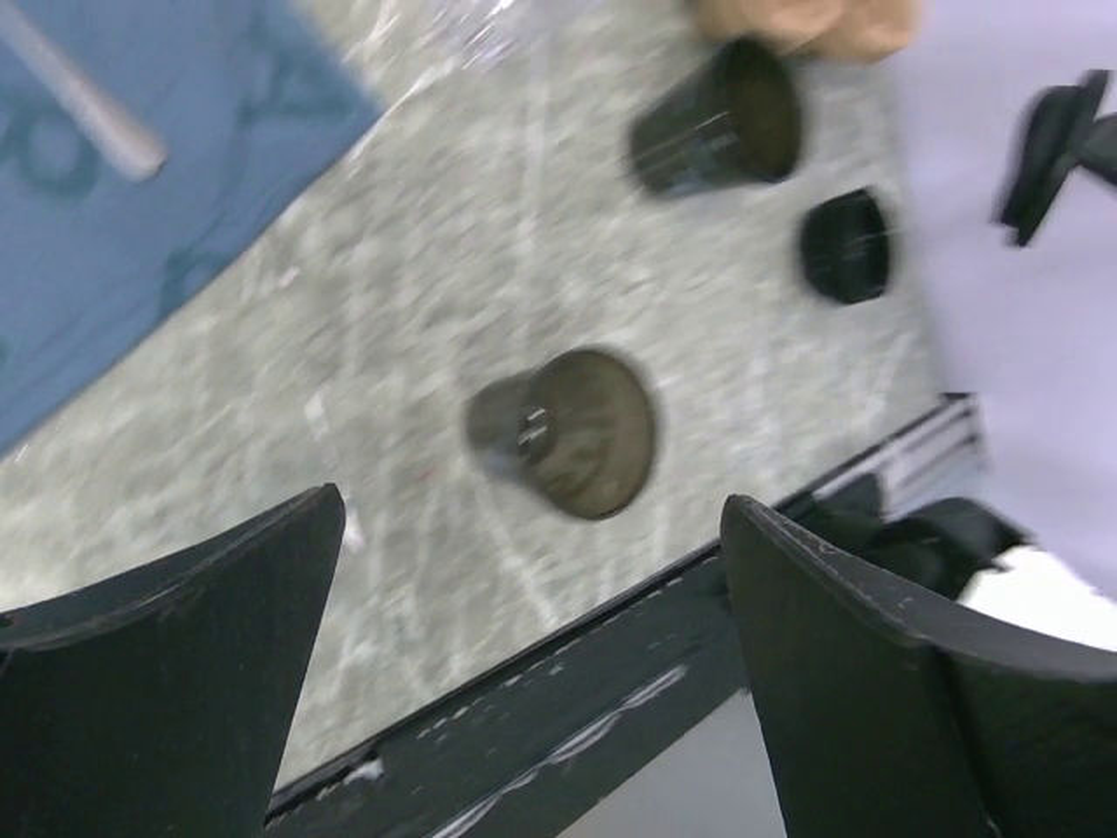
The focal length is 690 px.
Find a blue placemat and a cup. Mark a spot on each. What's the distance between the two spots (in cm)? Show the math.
Blue placemat: at (253, 109), depth ≈ 34.2 cm
Cup: at (726, 130), depth ≈ 38.4 cm
Gap across the image ≈ 24.9 cm
Depth gap = 38.4 - 34.2 = 4.2 cm
Total distance = sqrt(gap across the image^2 + depth gap^2) = sqrt(24.9^2 + 4.2^2) = 25.3 cm
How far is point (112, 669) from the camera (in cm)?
7.4
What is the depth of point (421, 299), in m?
0.395
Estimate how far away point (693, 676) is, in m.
0.512
